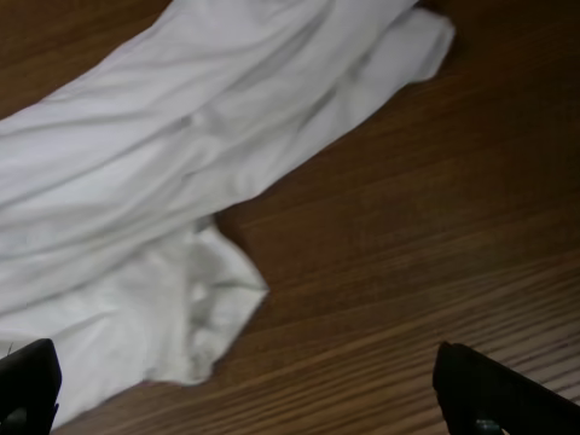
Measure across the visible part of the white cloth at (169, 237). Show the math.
True size ≈ 21.6 cm
Opposite edges: (83, 76), (227, 346)
Size in the image = √((227 − 83)² + (346 − 76)²) = 306 px
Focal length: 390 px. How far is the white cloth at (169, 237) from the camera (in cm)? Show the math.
Distance = focal length × true size / size in the image = 390 × 21.6 / 306 = 27.5 cm
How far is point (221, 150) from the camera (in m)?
0.267
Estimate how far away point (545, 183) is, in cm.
24.7
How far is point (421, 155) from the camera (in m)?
0.256
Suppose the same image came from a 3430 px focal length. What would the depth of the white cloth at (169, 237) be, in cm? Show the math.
Distance = focal length × true size / size in the image = 3430 × 21.6 / 306 = 242.1 cm
